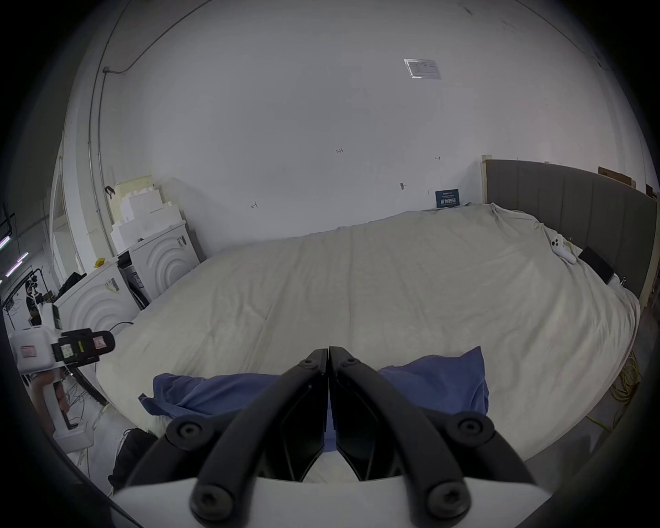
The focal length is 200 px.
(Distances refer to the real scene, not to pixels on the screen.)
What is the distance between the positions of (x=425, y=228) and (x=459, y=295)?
485 millimetres

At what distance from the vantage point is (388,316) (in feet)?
1.363

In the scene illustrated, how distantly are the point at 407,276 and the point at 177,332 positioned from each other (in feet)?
2.521

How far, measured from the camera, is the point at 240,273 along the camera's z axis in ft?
2.717

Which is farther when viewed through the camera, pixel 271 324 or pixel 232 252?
pixel 232 252

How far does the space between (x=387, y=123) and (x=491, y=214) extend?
0.787 m

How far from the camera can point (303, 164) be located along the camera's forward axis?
1110 mm

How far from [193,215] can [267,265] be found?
3.481 feet

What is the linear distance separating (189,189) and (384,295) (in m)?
1.613

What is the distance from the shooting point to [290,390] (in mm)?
63

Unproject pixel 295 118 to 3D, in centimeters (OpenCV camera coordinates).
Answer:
(-21.2, -90.3, 97.8)

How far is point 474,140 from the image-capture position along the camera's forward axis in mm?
890

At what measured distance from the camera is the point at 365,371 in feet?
0.246

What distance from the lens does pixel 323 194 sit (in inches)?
46.61

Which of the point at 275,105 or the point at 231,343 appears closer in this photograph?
the point at 231,343

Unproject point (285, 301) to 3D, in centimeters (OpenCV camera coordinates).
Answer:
(-12.9, 10.9, 55.3)

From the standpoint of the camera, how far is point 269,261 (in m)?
0.891

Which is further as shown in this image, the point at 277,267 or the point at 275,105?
the point at 275,105

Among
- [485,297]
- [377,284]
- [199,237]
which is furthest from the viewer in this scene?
[199,237]

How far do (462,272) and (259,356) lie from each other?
0.565m

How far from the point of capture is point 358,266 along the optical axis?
0.650m

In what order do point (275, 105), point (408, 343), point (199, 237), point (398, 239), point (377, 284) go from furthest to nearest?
1. point (199, 237)
2. point (275, 105)
3. point (398, 239)
4. point (377, 284)
5. point (408, 343)

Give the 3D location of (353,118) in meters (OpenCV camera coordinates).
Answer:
(0.142, -0.876, 0.955)
